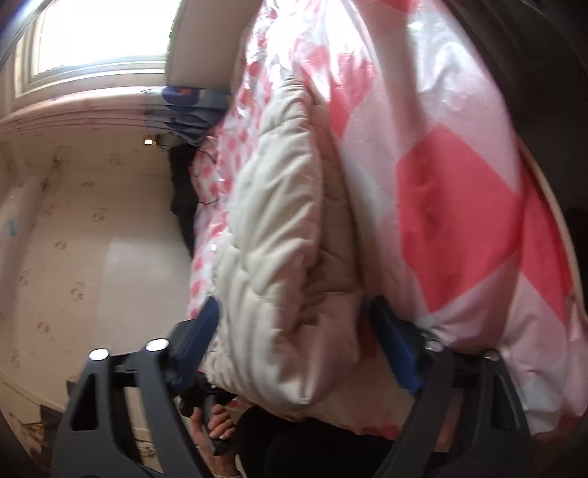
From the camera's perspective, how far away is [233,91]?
2.935 feet

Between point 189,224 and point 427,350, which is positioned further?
point 189,224

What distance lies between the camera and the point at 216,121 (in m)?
1.038

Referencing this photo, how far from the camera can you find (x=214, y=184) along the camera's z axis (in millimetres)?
965

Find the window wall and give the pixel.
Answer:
[92, 37]

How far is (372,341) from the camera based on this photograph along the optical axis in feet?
0.357

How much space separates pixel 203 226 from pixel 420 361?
3.487 feet

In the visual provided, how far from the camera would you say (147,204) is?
124.5 cm

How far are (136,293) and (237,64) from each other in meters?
1.247

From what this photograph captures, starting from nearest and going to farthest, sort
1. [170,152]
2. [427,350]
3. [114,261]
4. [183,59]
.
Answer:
[427,350] < [183,59] < [114,261] < [170,152]

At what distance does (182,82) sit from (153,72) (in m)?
0.211

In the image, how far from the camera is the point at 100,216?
1061 mm

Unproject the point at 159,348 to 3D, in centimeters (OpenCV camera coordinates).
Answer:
(-5.1, 4.2, 6.7)

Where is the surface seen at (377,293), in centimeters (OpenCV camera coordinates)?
(4.2, 2.7, 10.6)

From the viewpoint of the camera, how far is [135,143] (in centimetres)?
112.3

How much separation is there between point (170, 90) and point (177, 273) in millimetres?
974

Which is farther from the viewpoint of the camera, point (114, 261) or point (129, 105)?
point (114, 261)

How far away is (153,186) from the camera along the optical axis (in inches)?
52.55
